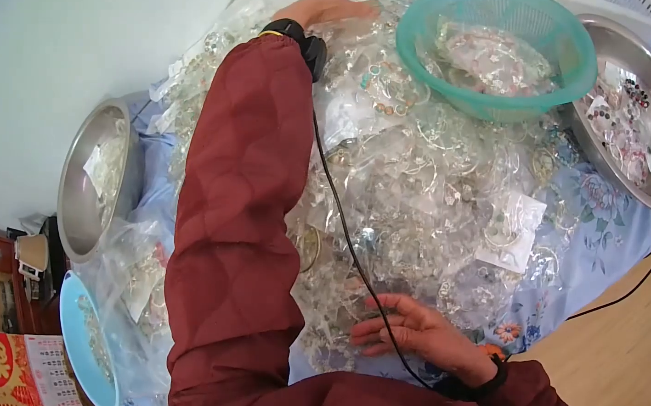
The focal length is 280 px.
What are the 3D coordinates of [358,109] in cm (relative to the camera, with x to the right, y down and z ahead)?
(3.3, -9.9, 28.7)

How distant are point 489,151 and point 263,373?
12.57 inches

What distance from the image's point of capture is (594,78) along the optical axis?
0.16 metres

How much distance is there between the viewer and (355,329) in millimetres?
314

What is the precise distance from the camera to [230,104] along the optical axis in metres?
0.20

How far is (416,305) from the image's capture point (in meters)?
0.29

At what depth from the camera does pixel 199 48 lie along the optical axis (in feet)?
1.77

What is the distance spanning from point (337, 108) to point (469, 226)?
21.0 cm

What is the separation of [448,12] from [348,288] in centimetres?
39.4

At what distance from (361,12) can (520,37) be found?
0.758 feet

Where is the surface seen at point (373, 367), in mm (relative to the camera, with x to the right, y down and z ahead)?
(59, 222, 329)

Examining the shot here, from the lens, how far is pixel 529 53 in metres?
0.26

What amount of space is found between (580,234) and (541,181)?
0.358ft

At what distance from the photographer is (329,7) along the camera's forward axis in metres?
0.29

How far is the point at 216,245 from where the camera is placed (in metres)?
0.18

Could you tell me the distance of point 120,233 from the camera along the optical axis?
38.9 cm

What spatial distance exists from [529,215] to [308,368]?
1.194 ft

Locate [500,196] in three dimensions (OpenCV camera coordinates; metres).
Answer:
(0.208, -0.007, 0.290)
